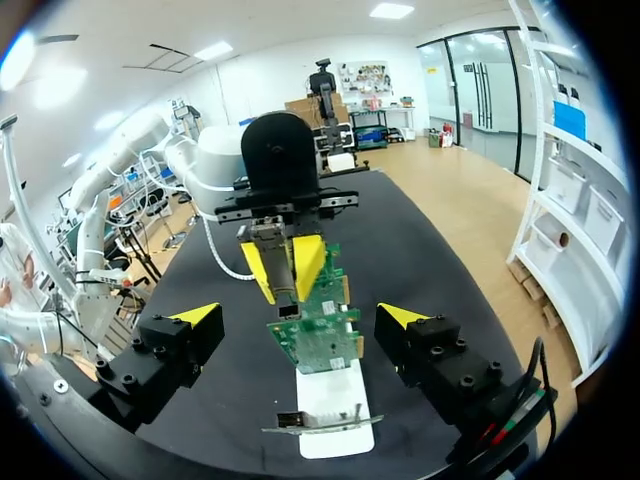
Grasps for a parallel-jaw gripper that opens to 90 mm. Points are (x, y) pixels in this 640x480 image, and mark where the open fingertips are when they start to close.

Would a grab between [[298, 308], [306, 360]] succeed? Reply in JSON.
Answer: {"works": true}

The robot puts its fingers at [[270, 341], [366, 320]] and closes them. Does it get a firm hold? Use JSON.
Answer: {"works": true}

